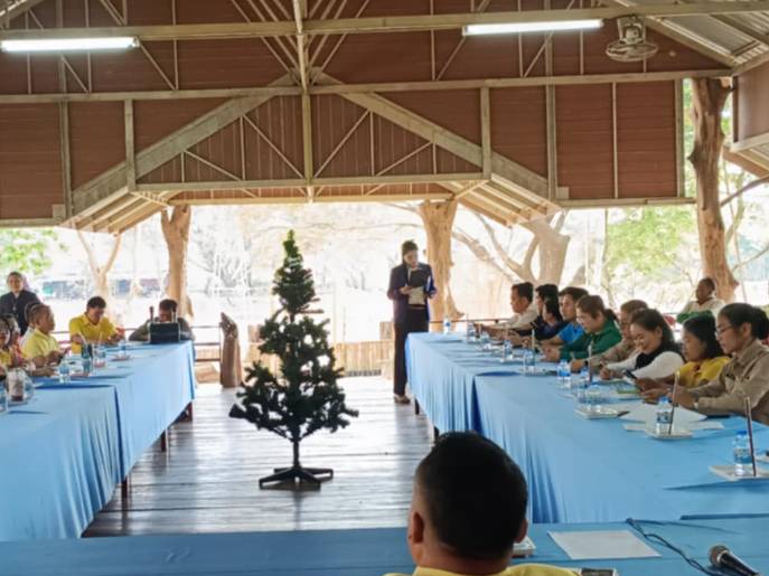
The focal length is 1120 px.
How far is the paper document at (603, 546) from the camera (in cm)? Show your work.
Opposite edges: (549, 532), (658, 555)
Real size ≈ 27.5 cm
Apparent size = sqrt((658 - 549)^2 + (555 - 532)^2) = 111 px
Depth = focal length * real size / apparent size = 1120 * 27.5 / 111 = 277.5 cm
